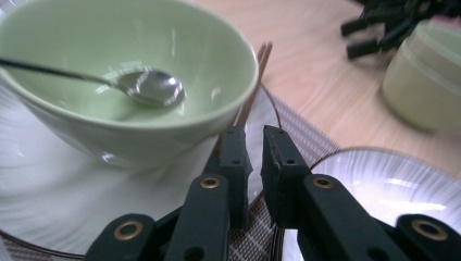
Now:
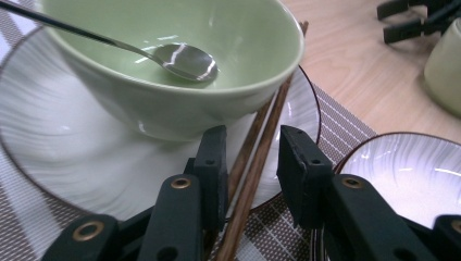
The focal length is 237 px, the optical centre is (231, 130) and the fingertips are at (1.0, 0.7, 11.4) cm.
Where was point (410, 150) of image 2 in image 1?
[365, 164]
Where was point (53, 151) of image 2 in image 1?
[6, 185]
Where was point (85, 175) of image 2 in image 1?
[43, 208]
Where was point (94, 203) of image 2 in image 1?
[50, 238]
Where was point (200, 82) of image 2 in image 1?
[167, 107]
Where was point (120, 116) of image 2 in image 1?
[82, 150]
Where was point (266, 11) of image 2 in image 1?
[226, 38]
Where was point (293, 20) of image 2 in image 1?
[249, 46]
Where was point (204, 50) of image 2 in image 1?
[170, 73]
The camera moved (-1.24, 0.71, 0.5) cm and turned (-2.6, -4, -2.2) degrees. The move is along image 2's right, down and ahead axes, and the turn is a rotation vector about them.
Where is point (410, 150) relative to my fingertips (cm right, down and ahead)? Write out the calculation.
Same point in image 1: (365, 164)
Lens distortion: small
Without the rotation = (365, 164) rotated by (2.6, 4, 2.2) degrees = (386, 160)
Shift in x = 386 - 410 = -24 px
Pixels from centre = 386 - 231 = 155 px
Depth = (focal length * move right - pixels from centre * move ahead) / shift = (237 * (-1.24) - 155 * 0.5) / (-24) = (-293.88 - 77.5) / (-24) = -371.38 / (-24) = 15.5 cm
Right of the camera: about 11.9 cm
Down from the camera: about 1.3 cm
From the fingertips = (right, down, depth) - fingertips = (11.9, 1.3, 15.5) - (1.0, 0.7, 11.4) = (10.9, 0.6, 4.1) cm
Between the fingers? no
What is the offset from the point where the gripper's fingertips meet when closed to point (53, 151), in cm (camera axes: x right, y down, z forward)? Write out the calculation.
Same point in image 1: (6, 185)
Lens distortion: small
Without the rotation = (6, 185) rotated by (2.6, 4, 2.2) degrees = (36, 163)
Shift in x = 36 - 53 = -17 px
Pixels from centre = 36 - 231 = -195 px
Depth = (focal length * move right - pixels from centre * move ahead) / shift = (237 * (-1.24) - (-195) * 0.5) / (-17) = (-293.88 - (-97.5)) / (-17) = -196.38 / (-17) = 11.6 cm
Right of the camera = (x - centre x) * depth / focal length = (53 - 231) * 11.6 / 237 = -8.7 cm
Down from the camera = (y - centre y) * depth / focal length = (151 - 130) * 11.6 / 237 = 1.0 cm
From the fingertips = (right, down, depth) - fingertips = (-8.7, 1.0, 11.6) - (1.0, 0.7, 11.4) = (-9.7, 0.3, 0.2) cm
Between the fingers? no
